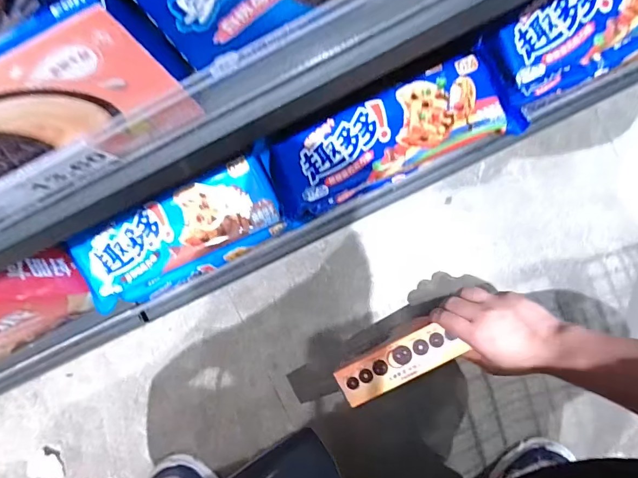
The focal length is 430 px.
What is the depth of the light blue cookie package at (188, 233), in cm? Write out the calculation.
Edge pixels: (85, 281), (274, 190)
Actual size ≈ 21.2 cm
Apparent size = √((274 - 85)² + (281 - 190)²) = 210 px
Depth = focal length × actual size / apparent size = 430 × 21.2 / 210 = 43.4 cm
